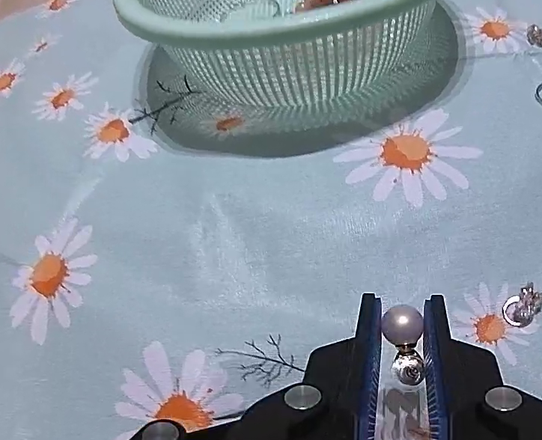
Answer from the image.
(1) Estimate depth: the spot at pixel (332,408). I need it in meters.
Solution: That's 0.08 meters.
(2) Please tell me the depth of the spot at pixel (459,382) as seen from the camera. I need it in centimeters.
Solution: Around 8 centimeters.
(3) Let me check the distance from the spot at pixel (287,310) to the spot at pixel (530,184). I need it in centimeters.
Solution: Around 13 centimeters.
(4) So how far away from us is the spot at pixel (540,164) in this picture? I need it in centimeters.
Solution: Roughly 20 centimeters.
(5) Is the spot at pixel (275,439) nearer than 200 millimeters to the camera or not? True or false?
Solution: True
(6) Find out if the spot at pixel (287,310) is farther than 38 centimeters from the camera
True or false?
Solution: False
